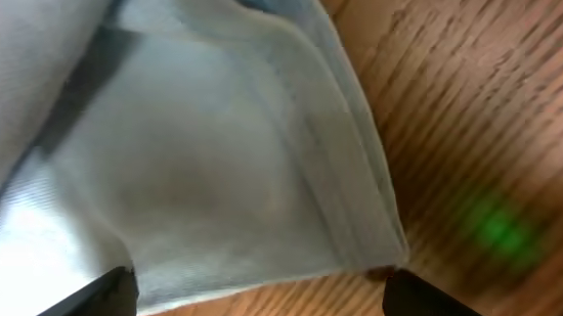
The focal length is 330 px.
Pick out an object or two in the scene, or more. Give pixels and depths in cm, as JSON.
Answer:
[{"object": "hem", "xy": [353, 215], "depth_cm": 8.7}]

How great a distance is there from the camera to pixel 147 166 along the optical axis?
3.13 inches

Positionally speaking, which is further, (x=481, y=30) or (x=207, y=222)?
(x=207, y=222)

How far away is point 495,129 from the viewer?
78 millimetres

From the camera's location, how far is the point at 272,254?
0.093 metres

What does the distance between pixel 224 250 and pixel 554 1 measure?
9.1 cm

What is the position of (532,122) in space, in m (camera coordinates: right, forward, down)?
(0.056, 0.077, -0.008)

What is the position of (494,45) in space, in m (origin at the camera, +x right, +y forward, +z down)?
(0.042, 0.069, -0.022)

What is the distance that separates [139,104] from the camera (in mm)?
72

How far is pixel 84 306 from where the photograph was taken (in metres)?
0.066

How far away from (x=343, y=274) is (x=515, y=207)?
0.158 feet

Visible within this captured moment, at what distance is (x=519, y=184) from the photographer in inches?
3.35

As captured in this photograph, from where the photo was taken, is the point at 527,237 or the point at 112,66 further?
the point at 527,237

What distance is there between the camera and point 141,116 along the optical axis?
74mm

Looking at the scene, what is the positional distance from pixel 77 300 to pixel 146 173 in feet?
0.103

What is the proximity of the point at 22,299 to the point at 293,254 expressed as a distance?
90 mm

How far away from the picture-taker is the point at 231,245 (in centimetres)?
9.2

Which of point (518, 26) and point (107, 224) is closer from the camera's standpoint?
point (518, 26)
